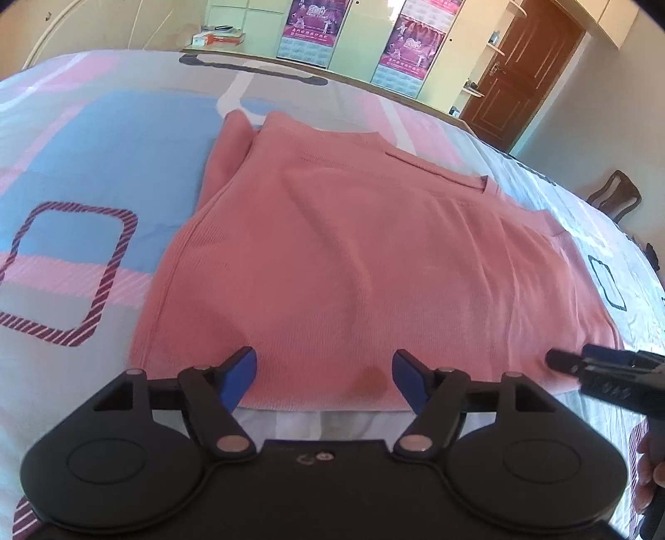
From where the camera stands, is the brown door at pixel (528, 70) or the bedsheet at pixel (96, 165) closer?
bedsheet

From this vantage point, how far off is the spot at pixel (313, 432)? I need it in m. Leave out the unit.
0.150

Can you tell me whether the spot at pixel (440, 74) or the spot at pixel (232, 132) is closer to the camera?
spot at pixel (232, 132)

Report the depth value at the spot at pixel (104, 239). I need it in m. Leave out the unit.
0.171

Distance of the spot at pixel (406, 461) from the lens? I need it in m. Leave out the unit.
0.055

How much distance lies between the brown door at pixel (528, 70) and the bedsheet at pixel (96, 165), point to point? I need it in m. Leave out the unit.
3.629

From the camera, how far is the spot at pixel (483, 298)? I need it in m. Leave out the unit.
0.226

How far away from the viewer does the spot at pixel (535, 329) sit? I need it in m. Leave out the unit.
0.231

